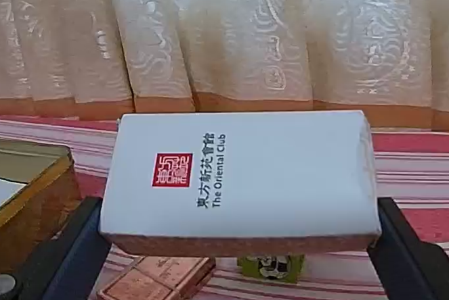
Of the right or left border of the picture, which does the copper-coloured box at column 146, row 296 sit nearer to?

left

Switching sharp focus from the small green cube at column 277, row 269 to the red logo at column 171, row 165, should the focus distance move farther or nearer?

nearer

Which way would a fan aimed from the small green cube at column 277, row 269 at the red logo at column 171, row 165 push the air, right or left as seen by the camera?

left

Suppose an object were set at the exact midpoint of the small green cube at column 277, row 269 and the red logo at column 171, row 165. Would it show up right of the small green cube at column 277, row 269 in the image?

no

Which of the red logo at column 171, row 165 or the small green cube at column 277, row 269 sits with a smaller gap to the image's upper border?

the red logo

